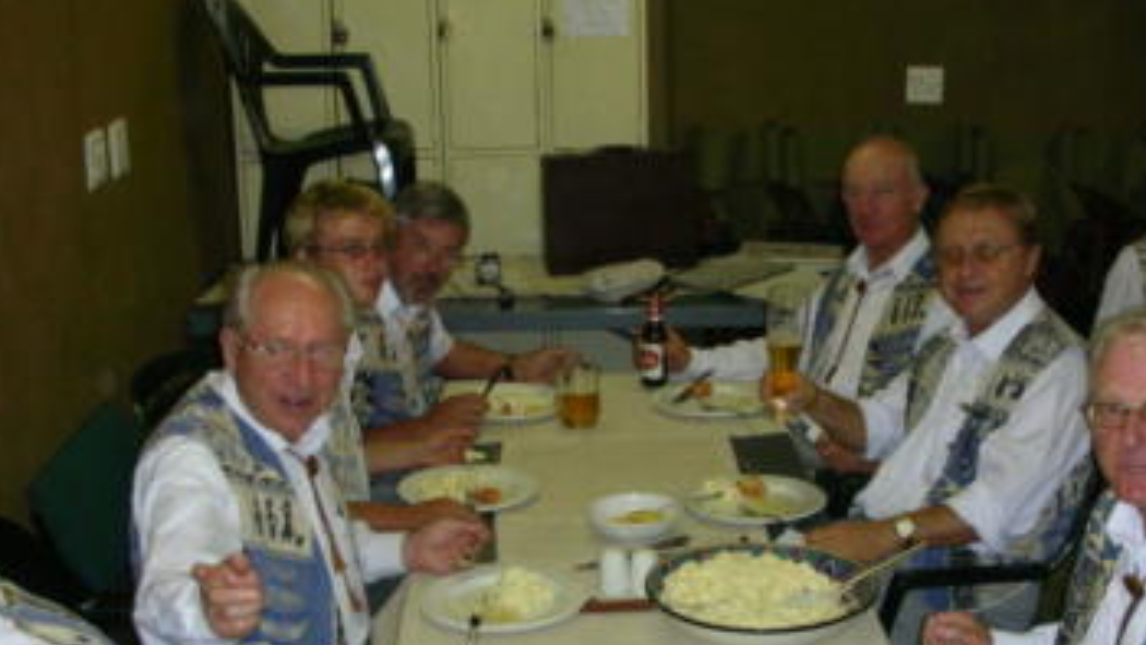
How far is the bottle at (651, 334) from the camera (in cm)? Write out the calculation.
Edges: (653, 293), (652, 388)
True size ≈ 21.7 cm
Size in the image = √((653 − 652)² + (388 − 293)²) = 95 px
Focal length ≈ 1650 px
Distance = focal length × true size ÷ size in the image = 1650 × 21.7 ÷ 95 = 376.9 cm
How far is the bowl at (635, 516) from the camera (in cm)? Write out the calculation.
Edges: (589, 519), (680, 519)
True size ≈ 15.8 cm
Size in the image = 680 − 589 = 91 px
Distance = focal length × true size ÷ size in the image = 1650 × 15.8 ÷ 91 = 286.5 cm
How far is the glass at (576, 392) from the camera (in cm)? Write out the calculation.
Edges: (579, 364), (579, 429)
True size ≈ 13.7 cm
Size in the image = 429 − 364 = 65 px
Distance = focal length × true size ÷ size in the image = 1650 × 13.7 ÷ 65 = 347.8 cm
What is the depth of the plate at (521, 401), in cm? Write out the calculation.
Edges: (486, 404), (556, 404)
True size ≈ 15.3 cm
Size in the image = 556 − 486 = 70 px
Distance = focal length × true size ÷ size in the image = 1650 × 15.3 ÷ 70 = 360.6 cm
